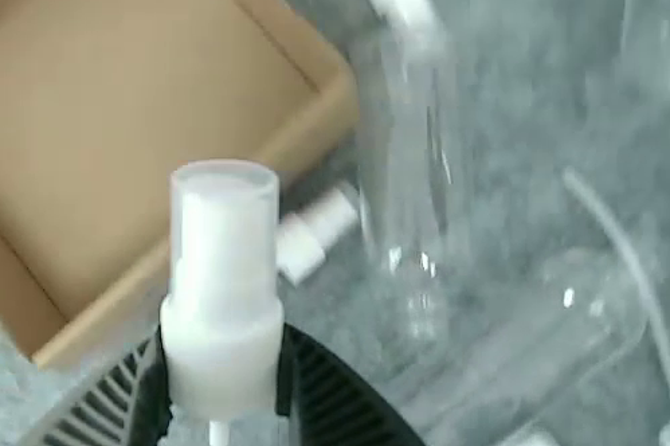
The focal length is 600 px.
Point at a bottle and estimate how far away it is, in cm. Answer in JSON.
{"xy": [403, 62], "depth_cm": 25.5}
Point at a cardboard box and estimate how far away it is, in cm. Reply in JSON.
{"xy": [30, 93], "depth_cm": 28.5}
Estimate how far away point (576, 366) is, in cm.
23.6
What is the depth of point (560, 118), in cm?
24.2
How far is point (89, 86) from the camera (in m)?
0.28
